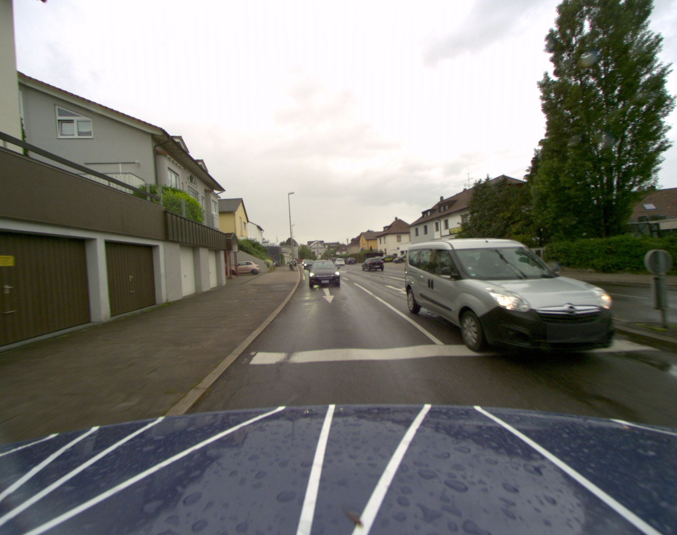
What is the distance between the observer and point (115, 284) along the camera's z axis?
320 inches

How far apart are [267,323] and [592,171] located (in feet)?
56.2

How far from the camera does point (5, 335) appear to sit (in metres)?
5.15

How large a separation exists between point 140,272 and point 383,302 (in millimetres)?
8432

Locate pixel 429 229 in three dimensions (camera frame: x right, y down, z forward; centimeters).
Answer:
(1456, -608, 4593)

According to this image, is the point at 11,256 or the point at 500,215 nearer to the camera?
the point at 11,256

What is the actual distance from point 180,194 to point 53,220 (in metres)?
11.3

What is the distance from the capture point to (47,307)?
236 inches

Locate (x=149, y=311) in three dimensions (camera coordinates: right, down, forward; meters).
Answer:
(-6.53, 1.51, 9.65)

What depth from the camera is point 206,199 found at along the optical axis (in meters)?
27.5

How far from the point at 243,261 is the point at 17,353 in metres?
29.8

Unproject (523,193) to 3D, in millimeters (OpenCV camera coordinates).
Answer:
(12817, -5163, 19914)

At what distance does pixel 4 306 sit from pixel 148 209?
16.5 ft

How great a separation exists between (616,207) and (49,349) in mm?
22767

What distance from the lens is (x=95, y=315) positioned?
23.3 ft

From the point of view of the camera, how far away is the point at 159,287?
1011 cm

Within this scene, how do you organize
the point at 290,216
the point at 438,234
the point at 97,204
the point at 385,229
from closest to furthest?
the point at 97,204 < the point at 290,216 < the point at 438,234 < the point at 385,229

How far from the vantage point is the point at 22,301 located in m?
5.49

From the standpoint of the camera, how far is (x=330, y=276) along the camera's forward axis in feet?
49.9

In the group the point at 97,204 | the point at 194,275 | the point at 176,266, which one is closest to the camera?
the point at 97,204

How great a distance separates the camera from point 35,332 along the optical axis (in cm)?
572

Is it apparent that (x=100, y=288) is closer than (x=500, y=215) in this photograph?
Yes
